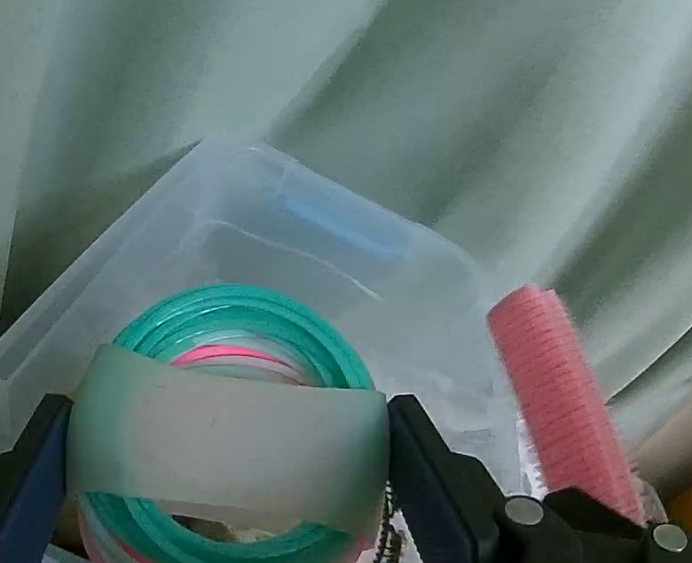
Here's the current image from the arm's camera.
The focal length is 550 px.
Which has the lower depth value, pixel [295, 424] or pixel [378, 334]?
pixel [295, 424]

how far away is pixel [236, 523] from the camera in this shot
Measure in mm. Just the number.
95

Depth to pixel [190, 162], please. Measure in mm. Just the number.
294

Is the separation between pixel [500, 62] and the camera under 740mm?
Yep

